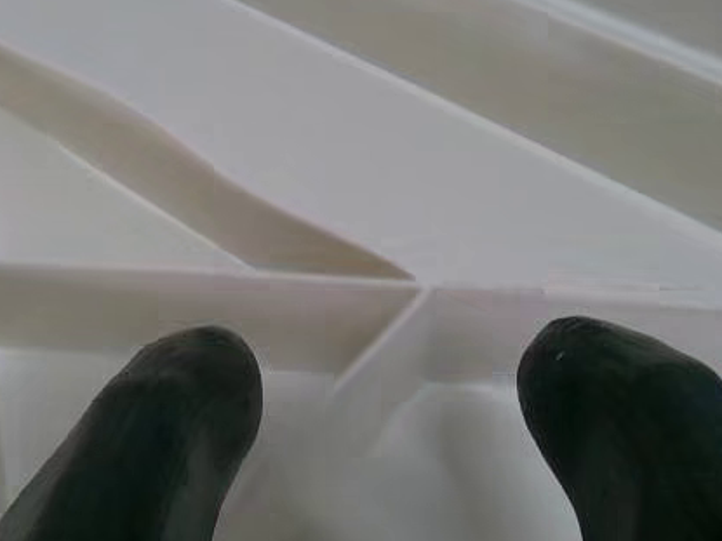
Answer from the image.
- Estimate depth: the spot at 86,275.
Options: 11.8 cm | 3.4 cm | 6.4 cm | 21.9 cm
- 11.8 cm
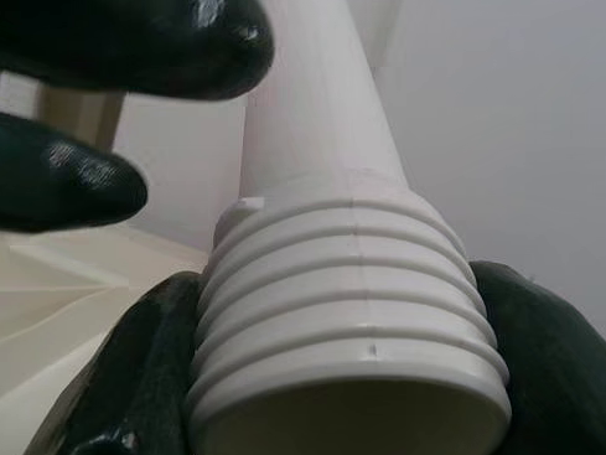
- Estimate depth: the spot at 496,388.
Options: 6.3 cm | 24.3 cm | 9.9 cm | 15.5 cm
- 6.3 cm
